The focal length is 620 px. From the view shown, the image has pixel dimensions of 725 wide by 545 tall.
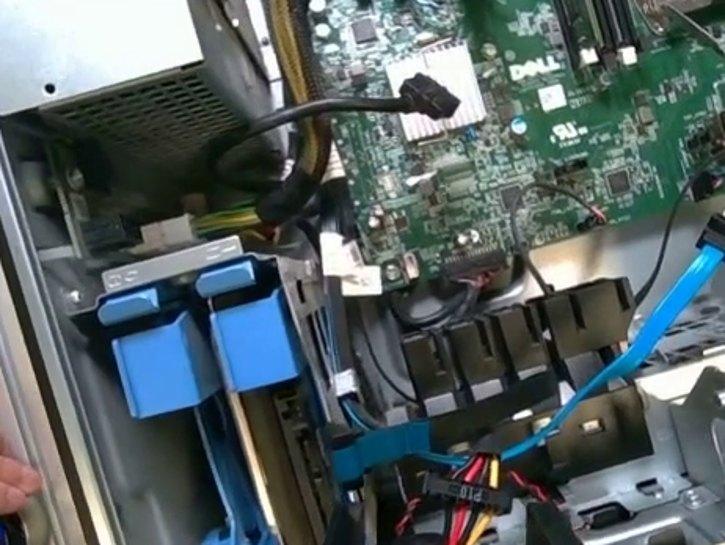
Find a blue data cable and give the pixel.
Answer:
[637, 351]

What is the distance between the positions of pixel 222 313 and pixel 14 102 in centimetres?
8.7

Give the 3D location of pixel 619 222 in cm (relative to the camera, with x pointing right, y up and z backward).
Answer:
(14.2, 2.8, -33.3)

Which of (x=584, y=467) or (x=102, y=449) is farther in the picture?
(x=584, y=467)

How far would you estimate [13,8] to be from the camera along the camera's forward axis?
0.191m

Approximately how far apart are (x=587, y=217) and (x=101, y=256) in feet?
0.761

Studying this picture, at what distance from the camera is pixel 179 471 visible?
24.3 centimetres

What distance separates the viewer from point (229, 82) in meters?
0.222

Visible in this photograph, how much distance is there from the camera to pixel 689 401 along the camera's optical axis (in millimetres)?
228

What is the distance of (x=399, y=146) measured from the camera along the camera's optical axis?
1.101ft

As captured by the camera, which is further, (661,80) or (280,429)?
(661,80)

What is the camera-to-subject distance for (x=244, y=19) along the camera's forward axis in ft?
1.009

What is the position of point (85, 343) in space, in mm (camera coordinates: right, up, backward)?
(-87, -22, -199)

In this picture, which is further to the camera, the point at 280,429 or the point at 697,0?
the point at 697,0

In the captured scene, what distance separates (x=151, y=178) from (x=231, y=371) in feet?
0.384

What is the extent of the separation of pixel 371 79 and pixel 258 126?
0.345ft

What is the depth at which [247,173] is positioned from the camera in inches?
12.45

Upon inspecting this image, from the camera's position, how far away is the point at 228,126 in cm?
25.6
